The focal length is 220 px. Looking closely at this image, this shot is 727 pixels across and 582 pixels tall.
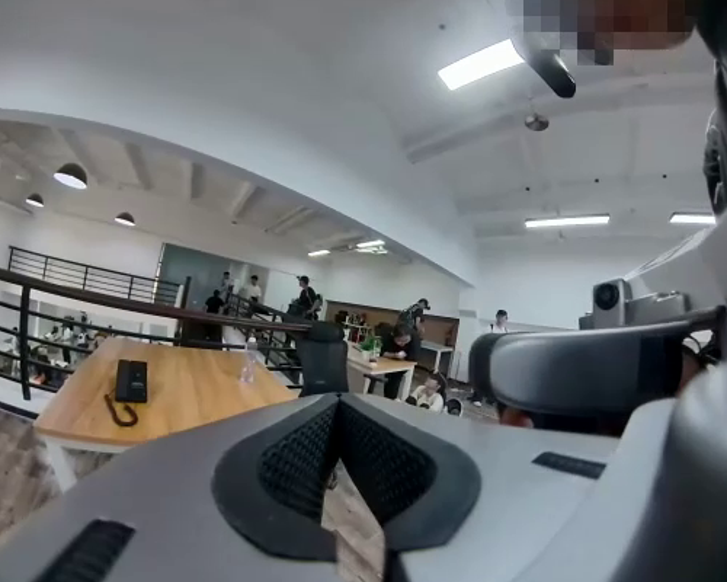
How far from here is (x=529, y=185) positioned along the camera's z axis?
9.045 ft

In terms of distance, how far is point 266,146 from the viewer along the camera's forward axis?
61.62 inches

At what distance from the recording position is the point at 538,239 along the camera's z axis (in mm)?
3759

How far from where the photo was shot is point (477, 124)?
2002mm

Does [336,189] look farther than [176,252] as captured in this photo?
No

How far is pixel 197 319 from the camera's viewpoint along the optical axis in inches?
52.37

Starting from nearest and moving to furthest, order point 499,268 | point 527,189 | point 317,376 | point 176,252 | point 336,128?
1. point 317,376
2. point 336,128
3. point 527,189
4. point 499,268
5. point 176,252

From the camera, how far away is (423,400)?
2120mm

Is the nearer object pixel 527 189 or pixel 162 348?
pixel 162 348

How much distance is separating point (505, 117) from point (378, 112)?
4.739 ft

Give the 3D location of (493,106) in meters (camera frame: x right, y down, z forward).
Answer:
(1.469, -1.977, 1.808)

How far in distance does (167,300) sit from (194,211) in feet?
9.075

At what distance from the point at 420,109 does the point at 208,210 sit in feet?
20.849

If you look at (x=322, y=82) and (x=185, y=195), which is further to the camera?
(x=185, y=195)

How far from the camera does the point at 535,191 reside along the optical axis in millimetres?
2818

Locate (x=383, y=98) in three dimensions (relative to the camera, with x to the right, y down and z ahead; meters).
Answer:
(0.274, -2.193, 2.026)

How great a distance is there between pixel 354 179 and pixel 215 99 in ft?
5.064

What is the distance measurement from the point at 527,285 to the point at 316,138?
4391 mm

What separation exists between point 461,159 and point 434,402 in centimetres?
310.5

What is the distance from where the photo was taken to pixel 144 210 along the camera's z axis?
4203mm

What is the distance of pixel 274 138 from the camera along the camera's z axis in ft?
5.268

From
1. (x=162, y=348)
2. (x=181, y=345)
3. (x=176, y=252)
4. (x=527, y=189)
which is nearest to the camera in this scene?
(x=162, y=348)

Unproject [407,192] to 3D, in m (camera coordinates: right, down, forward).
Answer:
(0.628, -1.350, 2.871)
